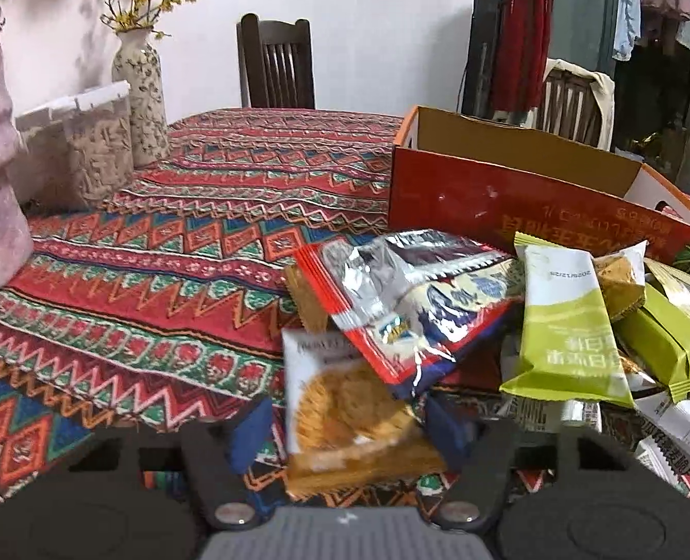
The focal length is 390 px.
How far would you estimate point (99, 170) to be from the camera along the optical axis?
0.35m

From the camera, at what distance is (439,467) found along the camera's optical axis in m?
0.14

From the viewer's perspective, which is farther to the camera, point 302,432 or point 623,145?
point 623,145

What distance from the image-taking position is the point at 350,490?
139 millimetres

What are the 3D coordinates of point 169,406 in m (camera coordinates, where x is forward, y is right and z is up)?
(0.165, -0.085, -0.060)

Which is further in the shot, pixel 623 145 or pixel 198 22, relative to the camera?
pixel 623 145

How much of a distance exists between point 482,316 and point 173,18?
756mm

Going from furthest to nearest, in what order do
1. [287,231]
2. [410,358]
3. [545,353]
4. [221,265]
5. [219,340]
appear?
1. [287,231]
2. [221,265]
3. [219,340]
4. [410,358]
5. [545,353]

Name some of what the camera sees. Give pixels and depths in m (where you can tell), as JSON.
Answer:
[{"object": "biscuit packet", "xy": [350, 406], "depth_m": 0.161}, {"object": "open orange cardboard box", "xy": [535, 210], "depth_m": 0.267}, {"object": "clear lidded container", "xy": [82, 154]}, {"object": "patterned vase", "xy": [141, 102], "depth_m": 0.416}]

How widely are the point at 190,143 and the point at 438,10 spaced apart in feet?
5.66

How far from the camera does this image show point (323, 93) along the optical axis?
1.50 meters

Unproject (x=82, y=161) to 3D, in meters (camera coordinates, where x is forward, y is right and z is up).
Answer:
(0.329, -0.279, 0.132)

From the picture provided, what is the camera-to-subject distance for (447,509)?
0.190 ft

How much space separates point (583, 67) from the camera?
1593 millimetres

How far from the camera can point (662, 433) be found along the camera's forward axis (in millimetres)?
133

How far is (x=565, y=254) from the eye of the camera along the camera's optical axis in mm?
209

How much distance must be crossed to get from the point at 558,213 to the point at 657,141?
167.09 inches

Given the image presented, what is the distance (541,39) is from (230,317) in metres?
1.65
